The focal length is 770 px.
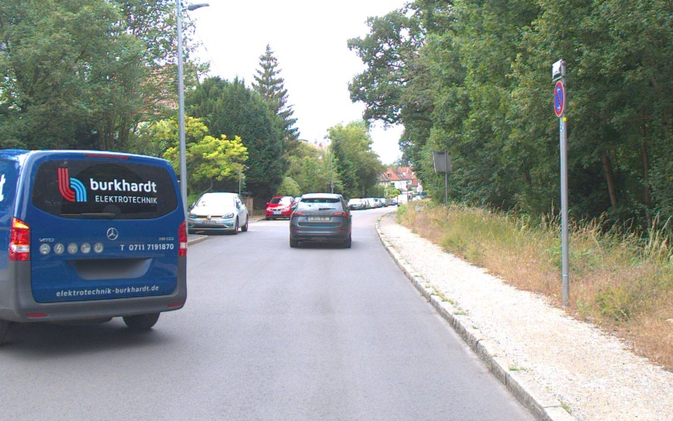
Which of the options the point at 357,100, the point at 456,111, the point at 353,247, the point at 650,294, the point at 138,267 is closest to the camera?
the point at 138,267

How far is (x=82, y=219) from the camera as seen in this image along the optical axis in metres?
6.92

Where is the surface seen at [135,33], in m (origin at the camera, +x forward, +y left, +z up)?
(25.37, 6.70, 5.64)

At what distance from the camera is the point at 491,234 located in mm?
16926

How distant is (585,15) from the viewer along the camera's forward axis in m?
14.1

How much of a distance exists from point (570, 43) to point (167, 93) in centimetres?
1937

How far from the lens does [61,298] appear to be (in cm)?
681

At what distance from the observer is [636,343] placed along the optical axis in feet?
23.6

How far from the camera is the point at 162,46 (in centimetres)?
2604

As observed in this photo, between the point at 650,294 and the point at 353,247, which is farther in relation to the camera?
the point at 353,247

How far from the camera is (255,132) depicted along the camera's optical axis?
165 feet

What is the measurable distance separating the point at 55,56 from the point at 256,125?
31335 mm

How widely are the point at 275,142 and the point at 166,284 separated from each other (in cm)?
4418

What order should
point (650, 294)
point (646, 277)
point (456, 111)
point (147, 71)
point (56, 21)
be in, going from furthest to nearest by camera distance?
point (456, 111) → point (147, 71) → point (56, 21) → point (646, 277) → point (650, 294)

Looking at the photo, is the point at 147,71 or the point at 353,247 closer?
the point at 353,247

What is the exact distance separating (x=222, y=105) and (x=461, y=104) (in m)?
26.9

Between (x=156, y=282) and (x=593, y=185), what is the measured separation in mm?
14271

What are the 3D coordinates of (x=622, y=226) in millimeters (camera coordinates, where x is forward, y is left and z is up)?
(18210, -6761, -351)

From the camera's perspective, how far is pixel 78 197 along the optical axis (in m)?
6.97

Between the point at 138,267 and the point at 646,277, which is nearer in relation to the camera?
the point at 138,267

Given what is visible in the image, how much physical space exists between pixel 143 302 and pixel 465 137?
63.9ft

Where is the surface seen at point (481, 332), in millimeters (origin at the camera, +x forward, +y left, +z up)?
(7837, -1475, -1176)

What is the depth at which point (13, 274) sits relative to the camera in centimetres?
687
